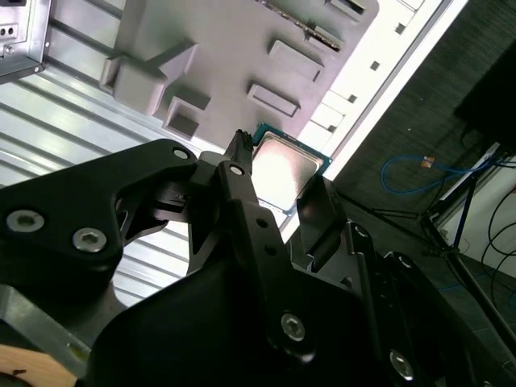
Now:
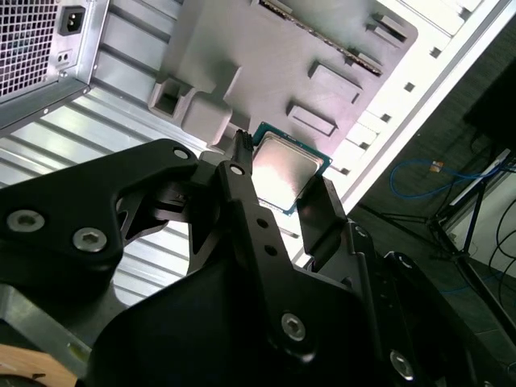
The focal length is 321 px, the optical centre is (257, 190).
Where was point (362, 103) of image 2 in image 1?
[324, 82]
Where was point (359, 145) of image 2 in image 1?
[327, 128]
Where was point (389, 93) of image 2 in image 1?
[353, 72]
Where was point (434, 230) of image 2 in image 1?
[426, 227]
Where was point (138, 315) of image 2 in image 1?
on the gripper
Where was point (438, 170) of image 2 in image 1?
[429, 165]
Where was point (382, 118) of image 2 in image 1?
[349, 99]
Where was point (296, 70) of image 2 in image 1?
[254, 46]
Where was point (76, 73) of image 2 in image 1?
[26, 51]
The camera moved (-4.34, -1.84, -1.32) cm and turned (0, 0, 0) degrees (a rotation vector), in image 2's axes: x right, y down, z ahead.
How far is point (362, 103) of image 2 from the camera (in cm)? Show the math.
Same point in image 1: (324, 82)
Lens distortion: small
Without the rotation = (324, 82) rotated by (0, 0, 0) degrees = (324, 82)
Parallax in x = 324 - 362 = -38 px
Pixels from centre = 324 - 257 = 67 px
Depth = (focal length * move right - pixels from centre * move ahead) / parallax = (321 * (-4.34) - 67 * (-1.32)) / (-38) = (-1393.14 - (-88.44)) / (-38) = -1304.7 / (-38) = 34.3 cm
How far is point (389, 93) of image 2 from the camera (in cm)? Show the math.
Same point in image 1: (353, 72)
Lens distortion: small
Without the rotation = (353, 72) rotated by (0, 0, 0) degrees = (353, 72)
Parallax in x = 353 - 389 = -36 px
Pixels from centre = 353 - 257 = 96 px
Depth = (focal length * move right - pixels from centre * move ahead) / parallax = (321 * (-4.34) - 96 * (-1.32)) / (-36) = (-1393.14 - (-126.72)) / (-36) = -1266.42 / (-36) = 35.2 cm
